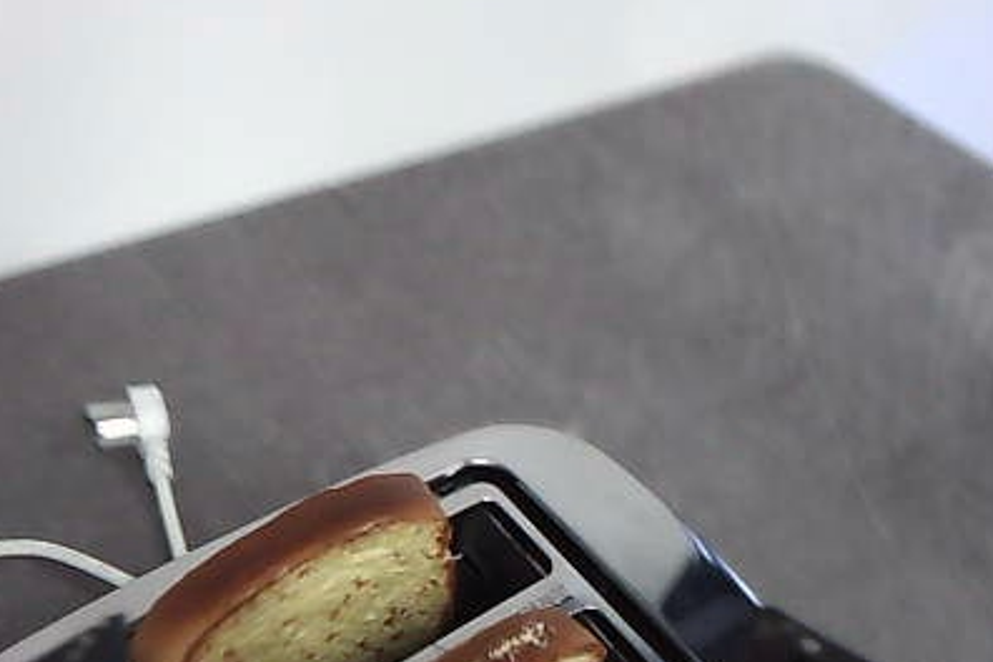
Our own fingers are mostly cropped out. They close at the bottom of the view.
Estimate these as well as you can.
Q: Please find the distance between the bread at <304, 623> and the gripper's fingertips. (Unit: inches) Round it. Digits only.
A: 8
